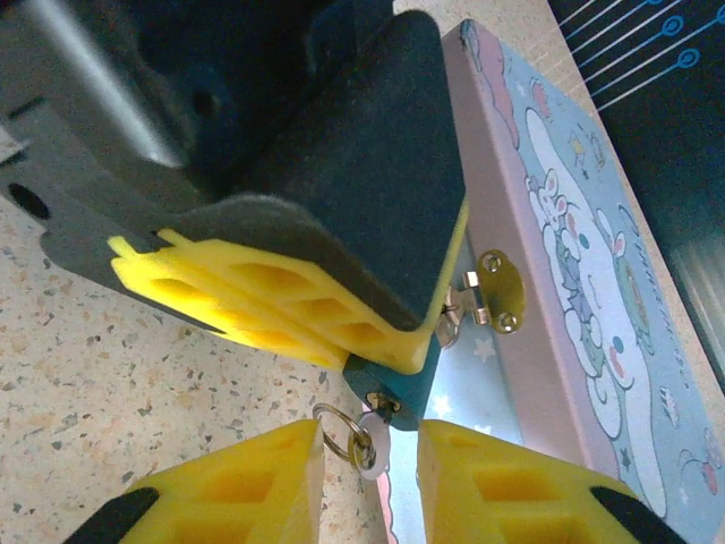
From the look of it, the key @ (x=374, y=436) is 97 mm from the camera.
Of the padlock @ (x=402, y=385) and point (x=572, y=282), the one farther from the camera is point (x=572, y=282).
The vector from the padlock @ (x=402, y=385) to point (x=258, y=477) has a length of 36 mm.
Seen from the camera, point (x=235, y=353) lies further off than point (x=47, y=319) by about 29 mm.
Looking at point (x=568, y=52) and point (x=603, y=439), the one further back is point (x=568, y=52).
Point (x=258, y=477) lies at roughly 72 mm from the camera.
Point (x=30, y=176) has a depth from the camera of 54 mm.
